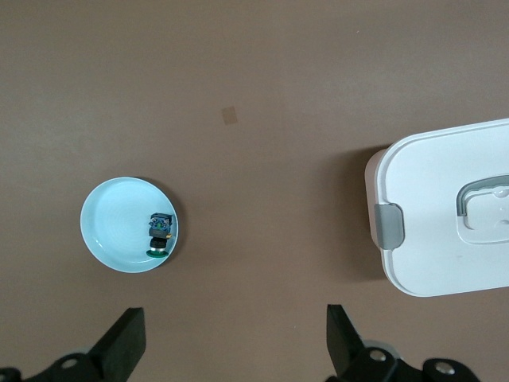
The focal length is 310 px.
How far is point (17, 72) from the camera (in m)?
0.55
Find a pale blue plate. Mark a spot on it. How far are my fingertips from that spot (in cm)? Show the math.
Where the fingertips would meet: pixel (237, 311), depth ≈ 16.4 cm
Pale blue plate: pixel (117, 210), depth ≈ 58.5 cm
Ahead = object depth - fingertip depth = 58.5 - 16.4 = 42.1 cm
Right of the fingertips ≈ -25.6 cm
Down from the fingertips ≈ -3.2 cm
Total distance = sqrt(ahead^2 + right^2 + down^2) = sqrt(42.1^2 + (-25.6)^2 + (-3.2)^2) = 49.4 cm
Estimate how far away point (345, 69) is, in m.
0.54
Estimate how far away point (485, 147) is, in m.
0.40
